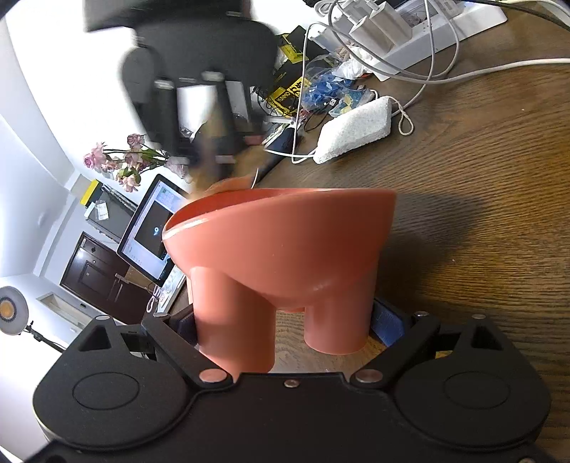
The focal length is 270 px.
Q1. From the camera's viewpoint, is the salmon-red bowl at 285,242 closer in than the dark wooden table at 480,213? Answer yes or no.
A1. yes

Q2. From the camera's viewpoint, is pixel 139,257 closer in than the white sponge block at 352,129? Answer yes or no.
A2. no

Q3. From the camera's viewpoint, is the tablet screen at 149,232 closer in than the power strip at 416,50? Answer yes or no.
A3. no

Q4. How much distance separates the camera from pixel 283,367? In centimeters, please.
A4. about 20.2 centimeters

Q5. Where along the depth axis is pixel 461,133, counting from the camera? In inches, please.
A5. about 6.7 inches

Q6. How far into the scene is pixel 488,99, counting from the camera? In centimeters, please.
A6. about 15.5 centimeters

